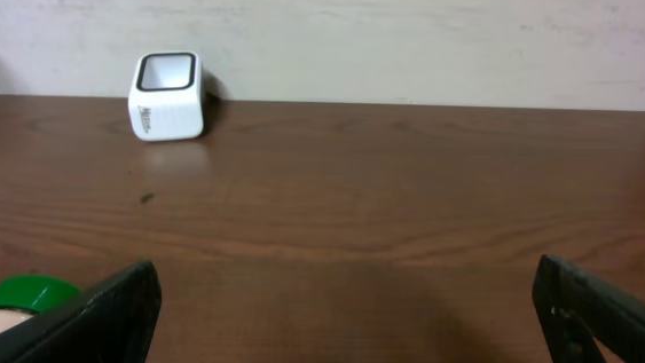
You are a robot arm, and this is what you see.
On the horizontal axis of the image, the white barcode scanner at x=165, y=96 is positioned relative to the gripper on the left.
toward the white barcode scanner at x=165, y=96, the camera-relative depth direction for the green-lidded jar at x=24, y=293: farther
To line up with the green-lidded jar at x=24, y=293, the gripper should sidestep left.
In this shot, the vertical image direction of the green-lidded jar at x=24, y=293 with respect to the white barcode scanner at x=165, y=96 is down.
